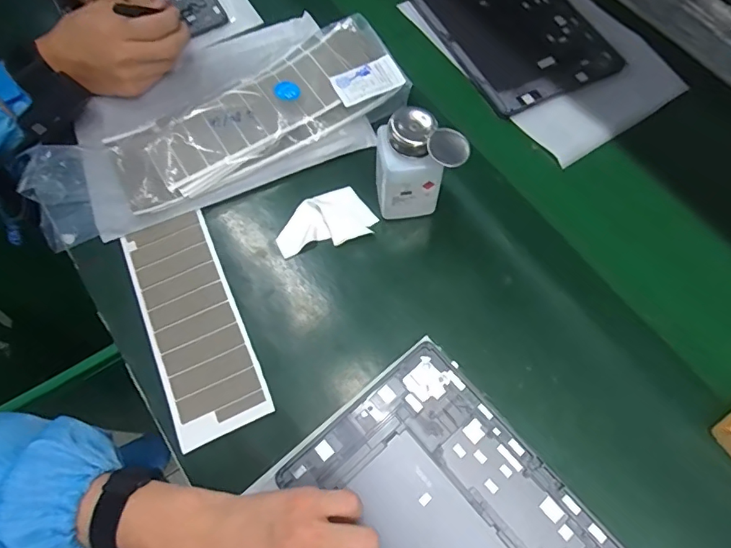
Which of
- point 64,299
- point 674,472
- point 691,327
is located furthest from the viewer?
point 64,299

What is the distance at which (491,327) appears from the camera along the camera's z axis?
0.427 m

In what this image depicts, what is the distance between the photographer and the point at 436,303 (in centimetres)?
43.3

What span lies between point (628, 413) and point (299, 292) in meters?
0.297

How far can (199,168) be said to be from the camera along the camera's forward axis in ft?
1.525

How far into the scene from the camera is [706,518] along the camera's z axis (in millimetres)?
370

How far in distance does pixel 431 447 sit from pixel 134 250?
1.063ft

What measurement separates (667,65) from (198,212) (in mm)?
536

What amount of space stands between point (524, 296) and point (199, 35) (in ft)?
1.496

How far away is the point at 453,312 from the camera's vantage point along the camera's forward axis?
1.412ft

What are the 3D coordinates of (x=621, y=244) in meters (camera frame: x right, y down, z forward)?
(0.243, -0.028, 0.463)

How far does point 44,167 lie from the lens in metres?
0.452

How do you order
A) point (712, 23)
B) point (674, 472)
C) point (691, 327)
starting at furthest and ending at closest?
point (712, 23), point (691, 327), point (674, 472)

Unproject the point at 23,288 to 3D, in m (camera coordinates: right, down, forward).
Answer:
(-0.529, 0.023, 0.753)

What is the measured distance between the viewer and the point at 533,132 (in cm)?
51.6

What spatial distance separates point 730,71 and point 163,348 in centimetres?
65.4

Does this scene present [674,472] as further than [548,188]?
No

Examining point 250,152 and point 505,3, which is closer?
point 250,152

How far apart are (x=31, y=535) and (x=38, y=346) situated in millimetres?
588

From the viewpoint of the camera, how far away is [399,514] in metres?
0.374

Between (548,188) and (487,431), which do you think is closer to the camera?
(487,431)

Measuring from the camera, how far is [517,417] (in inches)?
15.70

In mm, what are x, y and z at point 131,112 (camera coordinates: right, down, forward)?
(-245, -169, 510)
